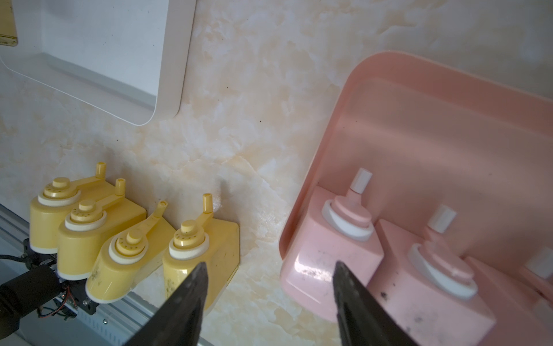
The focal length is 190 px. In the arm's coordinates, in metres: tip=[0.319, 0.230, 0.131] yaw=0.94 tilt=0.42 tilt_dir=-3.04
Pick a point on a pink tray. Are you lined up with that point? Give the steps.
Pink tray: at (434, 135)
Going straight down, the gripper lands at: (297, 212)
Gap right in the picture ≈ 0.108 m
Gap up in the picture ≈ 0.065 m
Picture right, in the arm's axes = (cos(yaw), sin(yaw)) = (cos(0.94), sin(0.94)) = (0.590, 0.808)
Picture up, in the arm's axes = (-sin(yaw), cos(yaw)) = (-0.808, 0.590)
Move = gap right × picture right + gap up × picture up = 0.108 × (0.590, 0.808) + 0.065 × (-0.808, 0.590) = (0.011, 0.126) m
Goal = tip + move = (0.319, 0.230) + (0.011, 0.126) = (0.330, 0.356) m
Length of the move = √(0.011² + 0.126²) = 0.126 m
Lined up (within 0.02 m)? 0.126 ≥ 0.02, so no
